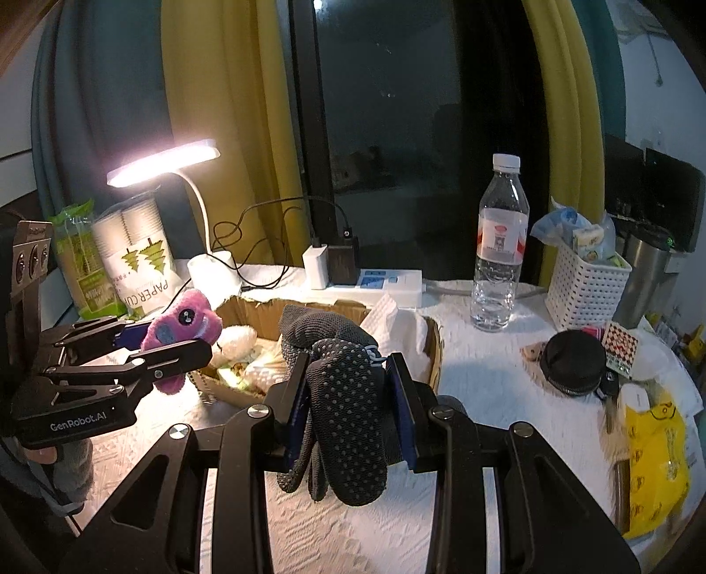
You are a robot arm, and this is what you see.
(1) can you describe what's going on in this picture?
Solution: a black gripper is holding a dark dotted glove over a cluttered table by a window, while another gripper on the left holds a pink fuzzy toy.
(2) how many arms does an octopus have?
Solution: eight arms
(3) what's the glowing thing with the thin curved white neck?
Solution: it's a desk lamp that's switched on.
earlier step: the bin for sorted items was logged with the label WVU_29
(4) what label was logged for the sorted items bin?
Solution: WVU_29
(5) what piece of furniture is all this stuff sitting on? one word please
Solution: table
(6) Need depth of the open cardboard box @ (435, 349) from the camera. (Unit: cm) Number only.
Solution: 24.0
